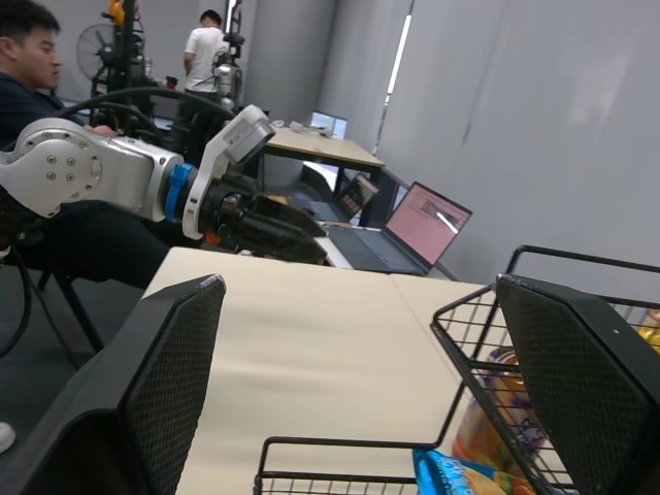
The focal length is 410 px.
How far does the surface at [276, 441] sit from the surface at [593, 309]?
22.6 centimeters
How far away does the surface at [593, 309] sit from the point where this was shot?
7.4 centimeters
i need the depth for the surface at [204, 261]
65.6 centimeters
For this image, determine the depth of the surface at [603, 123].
86.6 centimeters
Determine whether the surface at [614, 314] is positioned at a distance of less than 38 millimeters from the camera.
no
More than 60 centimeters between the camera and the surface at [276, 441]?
no
